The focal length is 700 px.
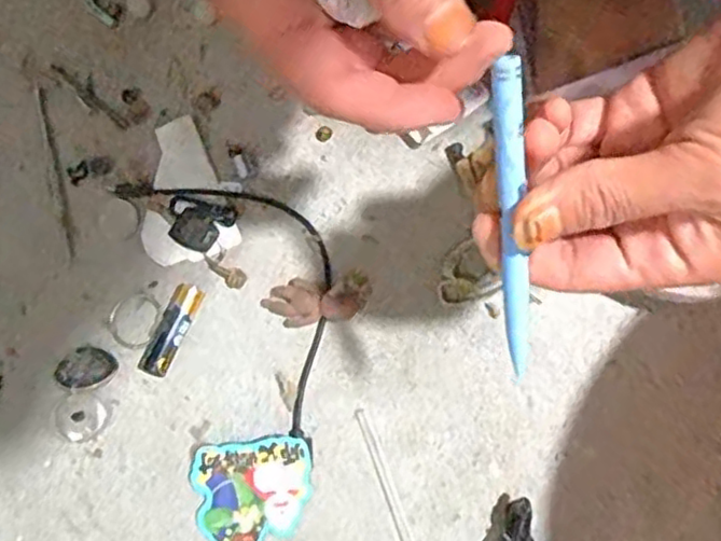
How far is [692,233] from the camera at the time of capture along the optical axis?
21.6 centimetres

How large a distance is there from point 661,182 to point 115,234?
27.8 centimetres

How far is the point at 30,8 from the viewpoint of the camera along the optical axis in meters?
0.392

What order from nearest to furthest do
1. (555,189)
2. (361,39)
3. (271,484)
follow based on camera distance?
(555,189) < (361,39) < (271,484)

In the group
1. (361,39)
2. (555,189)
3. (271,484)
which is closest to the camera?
(555,189)

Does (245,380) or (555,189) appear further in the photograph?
(245,380)

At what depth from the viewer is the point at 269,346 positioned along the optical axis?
1.213ft

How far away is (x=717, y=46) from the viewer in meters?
0.221

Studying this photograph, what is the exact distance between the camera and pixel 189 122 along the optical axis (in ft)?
1.257

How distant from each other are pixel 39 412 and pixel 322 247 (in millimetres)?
172

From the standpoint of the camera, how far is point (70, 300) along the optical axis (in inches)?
14.44

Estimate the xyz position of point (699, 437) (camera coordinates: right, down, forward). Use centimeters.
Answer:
(17.6, 8.7, 37.8)

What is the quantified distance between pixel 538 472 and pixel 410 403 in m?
0.073

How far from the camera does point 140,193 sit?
0.375m

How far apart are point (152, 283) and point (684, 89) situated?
0.265 m

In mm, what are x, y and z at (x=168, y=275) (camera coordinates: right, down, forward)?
(-104, 3, 370)

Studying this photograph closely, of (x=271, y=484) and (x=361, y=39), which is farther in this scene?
(x=271, y=484)

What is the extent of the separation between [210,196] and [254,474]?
5.86 inches

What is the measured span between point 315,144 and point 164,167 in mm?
85

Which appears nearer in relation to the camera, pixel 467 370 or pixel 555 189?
pixel 555 189

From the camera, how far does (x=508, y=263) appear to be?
0.227m

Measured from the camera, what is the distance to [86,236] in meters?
0.371

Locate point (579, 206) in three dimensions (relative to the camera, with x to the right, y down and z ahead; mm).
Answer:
(64, -19, 208)
